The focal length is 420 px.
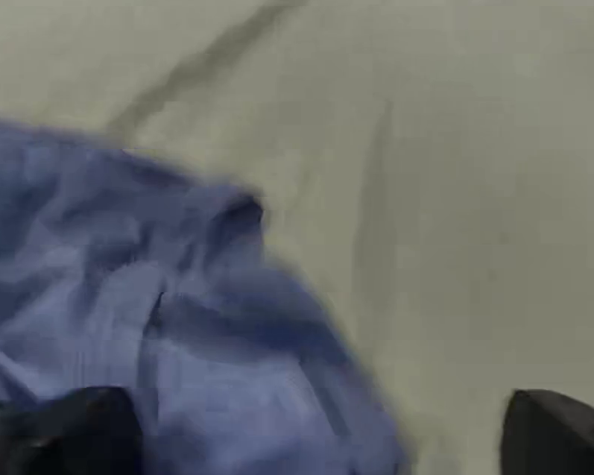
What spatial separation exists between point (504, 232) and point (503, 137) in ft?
0.232

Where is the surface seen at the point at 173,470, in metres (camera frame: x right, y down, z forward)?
(-0.045, 0.084, 0.136)

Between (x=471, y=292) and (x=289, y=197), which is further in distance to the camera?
(x=289, y=197)

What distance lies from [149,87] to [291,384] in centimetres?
16.8

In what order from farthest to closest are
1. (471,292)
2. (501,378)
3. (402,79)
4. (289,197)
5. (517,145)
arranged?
(402,79)
(517,145)
(289,197)
(471,292)
(501,378)

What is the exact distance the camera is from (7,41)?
0.807 ft

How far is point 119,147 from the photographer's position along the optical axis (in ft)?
0.609

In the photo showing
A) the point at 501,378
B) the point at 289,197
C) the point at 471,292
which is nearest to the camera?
the point at 501,378

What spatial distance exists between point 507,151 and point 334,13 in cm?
17.3

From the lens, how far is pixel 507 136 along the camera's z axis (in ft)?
0.689

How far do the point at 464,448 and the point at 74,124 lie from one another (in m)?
0.220

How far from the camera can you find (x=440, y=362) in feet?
0.437

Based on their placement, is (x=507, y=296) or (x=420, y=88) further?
(x=420, y=88)

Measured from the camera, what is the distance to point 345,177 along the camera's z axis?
183 mm

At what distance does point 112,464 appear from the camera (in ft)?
0.372

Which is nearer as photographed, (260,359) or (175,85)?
(260,359)

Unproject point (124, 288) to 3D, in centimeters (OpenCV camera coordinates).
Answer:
(-7.1, 2.2, 16.5)

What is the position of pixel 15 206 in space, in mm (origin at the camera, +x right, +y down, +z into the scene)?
(-112, -10, 145)

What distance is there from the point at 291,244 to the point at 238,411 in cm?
6.6

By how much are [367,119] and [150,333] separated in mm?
145

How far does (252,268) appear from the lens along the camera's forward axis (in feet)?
0.491

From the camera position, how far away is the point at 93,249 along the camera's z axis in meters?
0.142

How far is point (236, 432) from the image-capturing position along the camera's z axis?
0.474ft
